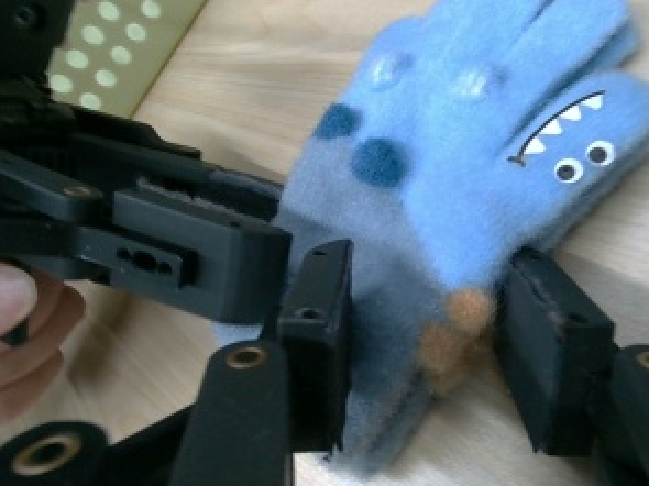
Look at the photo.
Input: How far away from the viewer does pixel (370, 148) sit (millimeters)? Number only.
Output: 121
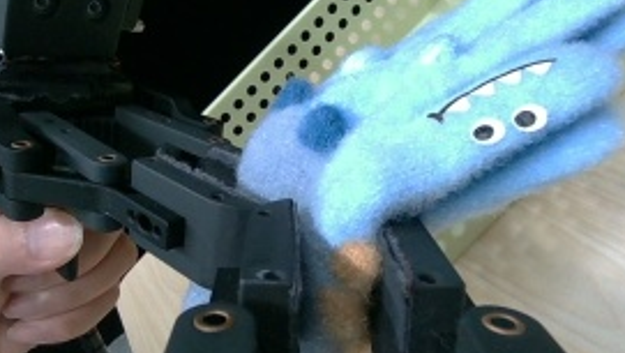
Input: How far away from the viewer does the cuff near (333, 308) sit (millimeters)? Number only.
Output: 89
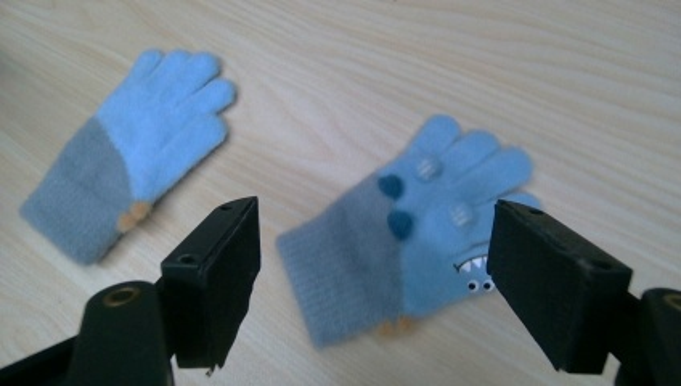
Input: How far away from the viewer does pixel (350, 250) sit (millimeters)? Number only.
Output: 163
